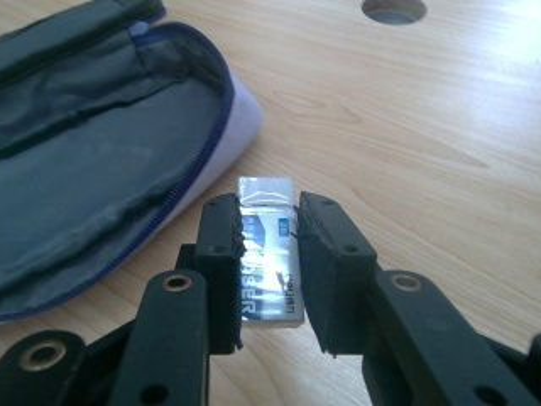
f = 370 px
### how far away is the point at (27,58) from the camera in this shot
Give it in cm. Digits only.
20.8

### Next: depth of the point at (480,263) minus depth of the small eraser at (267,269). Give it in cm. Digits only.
7.8

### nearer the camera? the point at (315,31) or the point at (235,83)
point at (235,83)

